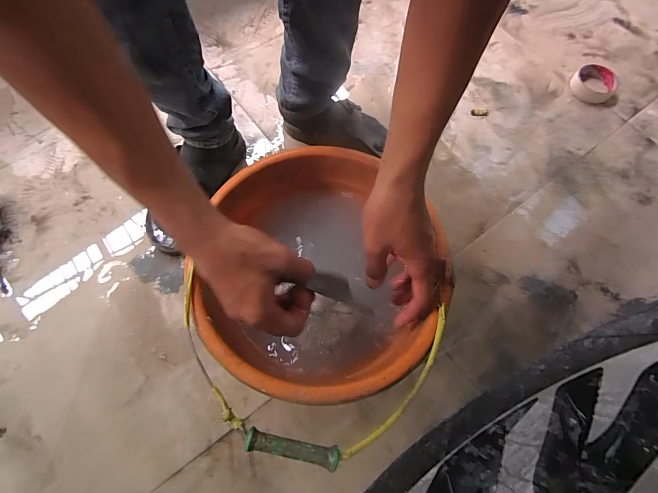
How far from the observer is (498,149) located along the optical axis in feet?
2.241

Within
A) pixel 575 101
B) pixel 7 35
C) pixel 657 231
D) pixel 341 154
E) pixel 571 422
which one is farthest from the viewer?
pixel 575 101

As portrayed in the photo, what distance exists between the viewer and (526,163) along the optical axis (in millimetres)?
674

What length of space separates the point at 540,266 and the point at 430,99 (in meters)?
0.460

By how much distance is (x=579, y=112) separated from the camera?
0.748m

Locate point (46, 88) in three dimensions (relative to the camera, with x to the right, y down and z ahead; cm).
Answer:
(-17.1, -9.6, 21.1)

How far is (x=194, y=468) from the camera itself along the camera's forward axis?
45.8 centimetres

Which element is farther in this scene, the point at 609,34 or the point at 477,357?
the point at 609,34

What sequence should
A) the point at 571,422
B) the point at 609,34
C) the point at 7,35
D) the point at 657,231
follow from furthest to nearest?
the point at 609,34 → the point at 657,231 → the point at 571,422 → the point at 7,35

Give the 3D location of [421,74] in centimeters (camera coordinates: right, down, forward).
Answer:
(7.0, -13.0, 26.3)

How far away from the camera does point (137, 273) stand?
565 millimetres

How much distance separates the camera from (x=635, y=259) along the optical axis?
2.023 feet

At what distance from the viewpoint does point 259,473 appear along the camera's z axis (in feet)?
1.507

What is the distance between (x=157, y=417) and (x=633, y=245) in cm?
83.8

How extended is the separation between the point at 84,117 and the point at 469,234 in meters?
0.563

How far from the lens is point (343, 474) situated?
0.465m

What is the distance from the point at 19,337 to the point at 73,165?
0.320m

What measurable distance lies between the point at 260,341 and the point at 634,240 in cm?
68.9

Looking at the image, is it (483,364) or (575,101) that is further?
(575,101)

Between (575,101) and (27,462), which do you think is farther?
(575,101)

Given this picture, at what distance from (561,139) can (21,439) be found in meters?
1.044

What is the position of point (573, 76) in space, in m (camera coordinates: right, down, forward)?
(0.546, -0.381, 0.777)

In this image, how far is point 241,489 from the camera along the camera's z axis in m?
0.455
